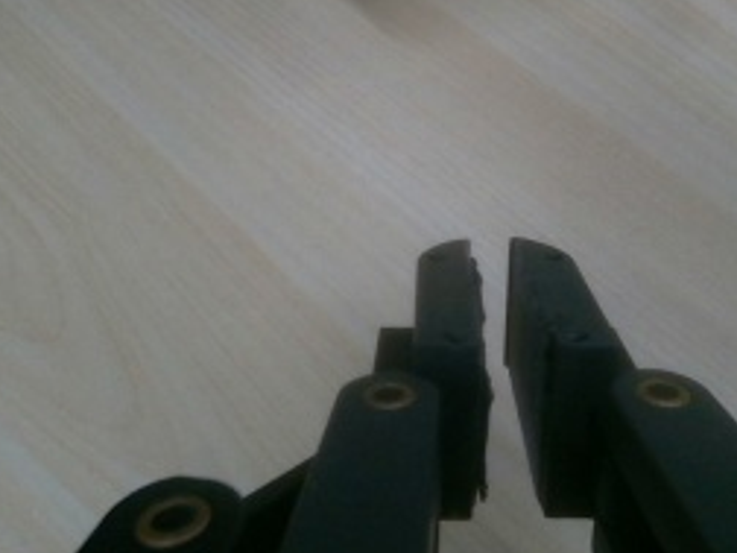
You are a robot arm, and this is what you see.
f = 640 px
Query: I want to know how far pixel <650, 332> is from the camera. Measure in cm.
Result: around 13.1 centimeters
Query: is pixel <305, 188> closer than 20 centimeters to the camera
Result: yes
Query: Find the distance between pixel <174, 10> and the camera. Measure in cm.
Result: around 17.8 centimeters
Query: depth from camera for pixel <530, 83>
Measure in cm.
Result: around 15.0 centimeters
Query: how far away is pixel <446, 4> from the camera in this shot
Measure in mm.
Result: around 159 millimeters
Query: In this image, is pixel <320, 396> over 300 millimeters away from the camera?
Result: no
